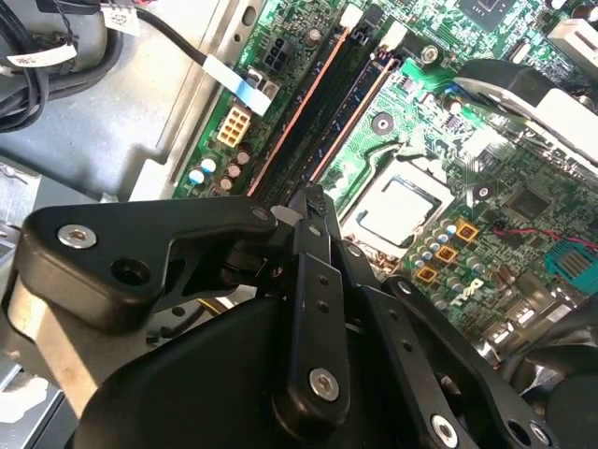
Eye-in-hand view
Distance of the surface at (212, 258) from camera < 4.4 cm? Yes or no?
no
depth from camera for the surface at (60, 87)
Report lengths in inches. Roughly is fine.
I'd say 7 in.
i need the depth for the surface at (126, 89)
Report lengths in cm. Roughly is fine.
Its depth is about 20 cm.
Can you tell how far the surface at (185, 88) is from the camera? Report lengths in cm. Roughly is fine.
The surface at (185, 88) sits about 20 cm away.
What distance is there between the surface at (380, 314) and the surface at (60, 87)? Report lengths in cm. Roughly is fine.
Roughly 20 cm in a straight line.
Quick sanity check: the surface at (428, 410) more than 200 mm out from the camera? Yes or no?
no
